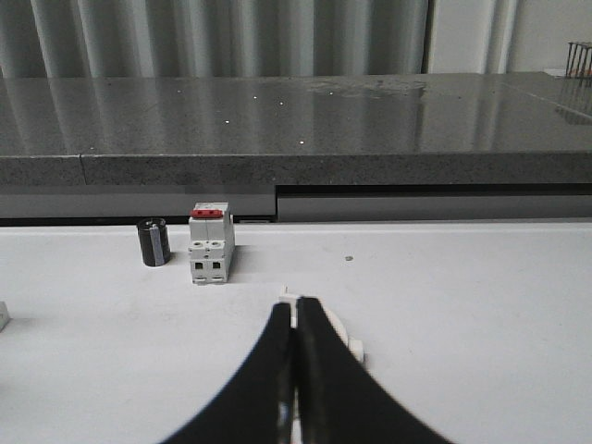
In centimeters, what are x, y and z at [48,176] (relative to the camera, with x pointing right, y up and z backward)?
(-29.8, 4.3, -56.0)

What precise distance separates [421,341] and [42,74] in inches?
43.39

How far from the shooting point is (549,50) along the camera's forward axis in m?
0.998

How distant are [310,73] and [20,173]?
67.8 centimetres

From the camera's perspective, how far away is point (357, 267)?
1.601 feet

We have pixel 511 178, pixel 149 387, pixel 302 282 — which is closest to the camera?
pixel 149 387

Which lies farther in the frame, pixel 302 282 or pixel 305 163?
pixel 305 163

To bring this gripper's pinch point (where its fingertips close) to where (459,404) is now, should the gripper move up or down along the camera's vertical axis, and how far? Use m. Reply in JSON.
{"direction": "down", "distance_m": 0.105}

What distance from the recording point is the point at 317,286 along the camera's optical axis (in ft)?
1.505

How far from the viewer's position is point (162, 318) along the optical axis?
16.47 inches

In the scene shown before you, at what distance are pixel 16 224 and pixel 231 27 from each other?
0.675 m

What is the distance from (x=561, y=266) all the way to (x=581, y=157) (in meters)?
0.130

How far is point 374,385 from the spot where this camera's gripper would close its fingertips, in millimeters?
42

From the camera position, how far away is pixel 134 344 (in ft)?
1.274

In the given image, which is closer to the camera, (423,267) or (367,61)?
(423,267)

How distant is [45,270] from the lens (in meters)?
0.497

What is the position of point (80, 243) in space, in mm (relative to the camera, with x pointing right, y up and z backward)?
(-255, -39, -549)

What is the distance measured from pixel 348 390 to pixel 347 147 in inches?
19.46

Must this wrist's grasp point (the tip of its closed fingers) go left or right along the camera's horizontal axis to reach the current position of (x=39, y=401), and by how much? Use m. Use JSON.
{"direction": "left", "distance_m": 0.188}

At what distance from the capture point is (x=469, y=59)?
101.2 centimetres

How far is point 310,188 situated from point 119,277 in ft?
0.810

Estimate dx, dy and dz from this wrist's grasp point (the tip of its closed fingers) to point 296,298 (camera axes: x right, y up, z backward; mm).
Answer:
(0, -48, -302)

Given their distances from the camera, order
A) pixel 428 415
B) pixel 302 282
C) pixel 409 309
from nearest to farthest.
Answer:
1. pixel 428 415
2. pixel 409 309
3. pixel 302 282

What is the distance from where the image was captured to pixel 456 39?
995 mm

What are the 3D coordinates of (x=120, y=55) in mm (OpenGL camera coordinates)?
(-408, 370, -1087)

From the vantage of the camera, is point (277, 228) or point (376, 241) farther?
point (277, 228)

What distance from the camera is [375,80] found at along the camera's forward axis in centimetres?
96.5
